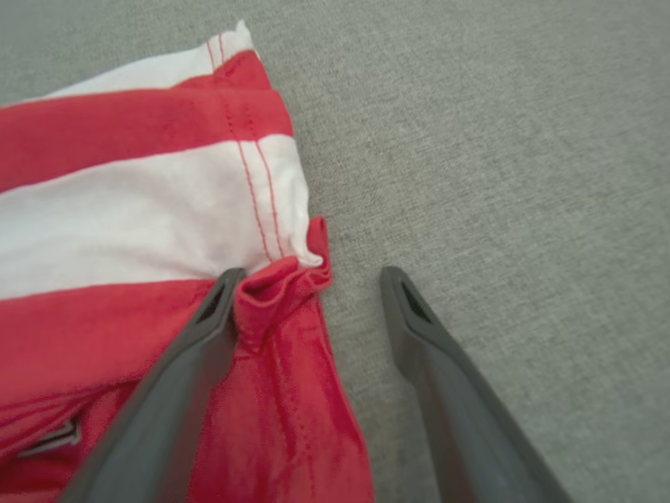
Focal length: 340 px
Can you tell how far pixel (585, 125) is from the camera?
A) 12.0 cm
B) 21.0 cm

A

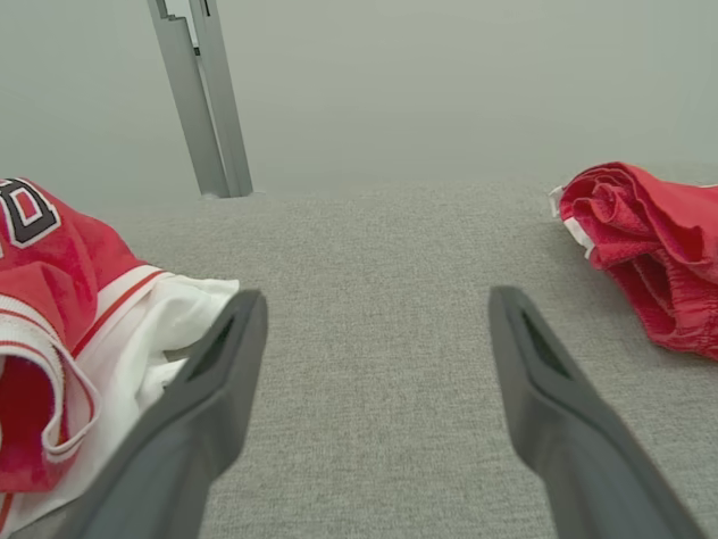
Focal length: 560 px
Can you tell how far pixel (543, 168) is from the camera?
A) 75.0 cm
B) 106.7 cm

A

